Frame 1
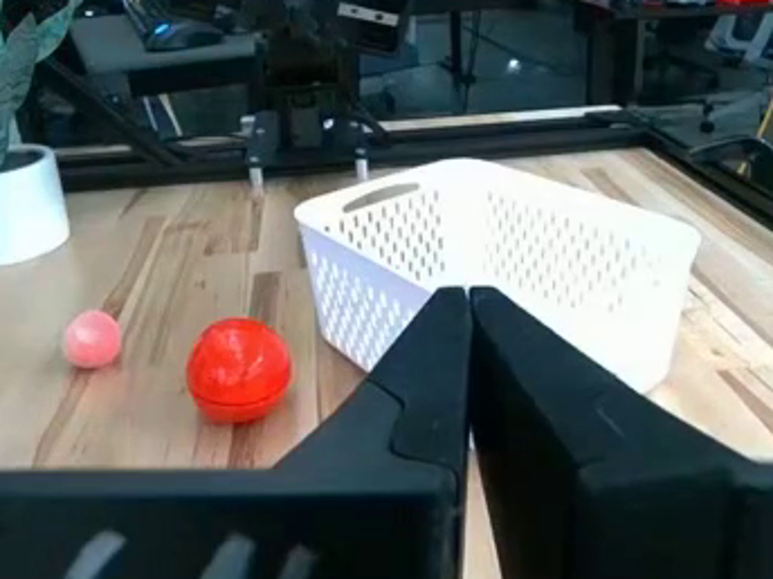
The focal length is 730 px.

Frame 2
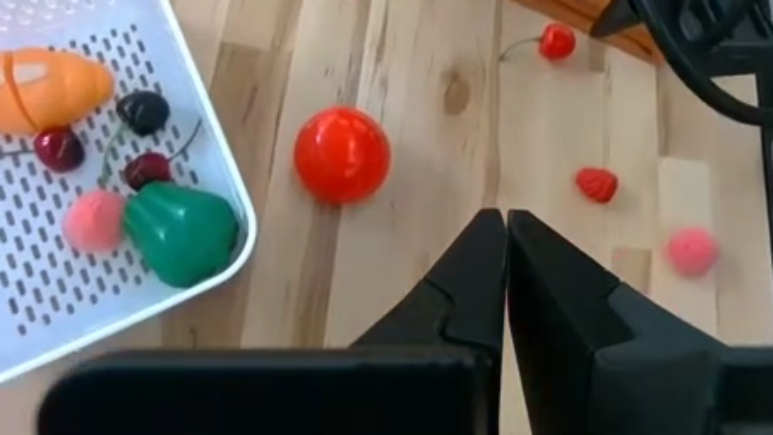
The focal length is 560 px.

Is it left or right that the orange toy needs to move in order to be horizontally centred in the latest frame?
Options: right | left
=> right
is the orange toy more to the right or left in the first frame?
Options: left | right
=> left
